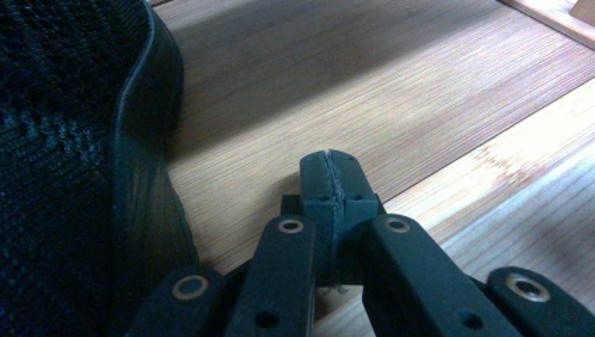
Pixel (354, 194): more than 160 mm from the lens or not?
No.
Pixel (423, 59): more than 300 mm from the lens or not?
No.
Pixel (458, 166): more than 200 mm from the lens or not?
No.
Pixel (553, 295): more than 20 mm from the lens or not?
Yes.
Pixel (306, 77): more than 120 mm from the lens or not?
Yes.
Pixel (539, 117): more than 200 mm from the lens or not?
No.
